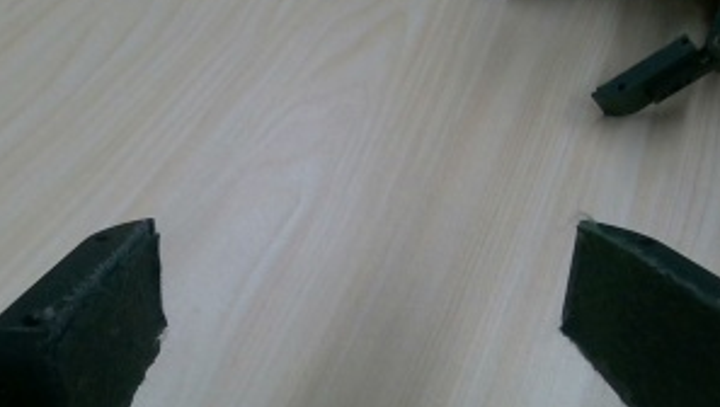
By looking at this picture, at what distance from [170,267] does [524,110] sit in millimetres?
172

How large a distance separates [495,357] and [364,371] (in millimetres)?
47

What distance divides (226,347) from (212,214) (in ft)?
0.182

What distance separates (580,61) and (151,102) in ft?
0.689

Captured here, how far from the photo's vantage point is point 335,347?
0.611 ft

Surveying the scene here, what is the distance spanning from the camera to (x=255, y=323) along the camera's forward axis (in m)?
0.188

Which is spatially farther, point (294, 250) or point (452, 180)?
point (452, 180)

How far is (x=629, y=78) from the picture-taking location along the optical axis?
232mm

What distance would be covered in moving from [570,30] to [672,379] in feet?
0.811

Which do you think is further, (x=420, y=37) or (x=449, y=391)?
(x=420, y=37)

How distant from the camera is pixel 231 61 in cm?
25.5

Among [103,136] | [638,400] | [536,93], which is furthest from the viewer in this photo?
[536,93]

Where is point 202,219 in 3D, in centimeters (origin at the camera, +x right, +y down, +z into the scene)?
(-6.4, 0.6, 20.8)

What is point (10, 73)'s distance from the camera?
24.2 centimetres

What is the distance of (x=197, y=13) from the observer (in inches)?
10.75

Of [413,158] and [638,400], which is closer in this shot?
[638,400]

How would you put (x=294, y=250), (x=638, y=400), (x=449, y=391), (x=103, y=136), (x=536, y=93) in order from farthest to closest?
(x=536, y=93), (x=103, y=136), (x=294, y=250), (x=449, y=391), (x=638, y=400)

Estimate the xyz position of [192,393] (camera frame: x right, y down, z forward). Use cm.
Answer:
(-5.7, 6.5, 17.4)

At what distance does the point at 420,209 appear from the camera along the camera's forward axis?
8.62 inches

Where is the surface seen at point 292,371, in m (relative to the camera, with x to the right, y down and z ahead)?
(-0.024, 0.059, 0.181)

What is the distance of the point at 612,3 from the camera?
298 mm

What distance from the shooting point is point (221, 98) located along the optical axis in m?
0.243

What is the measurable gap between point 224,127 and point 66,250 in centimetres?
8.4
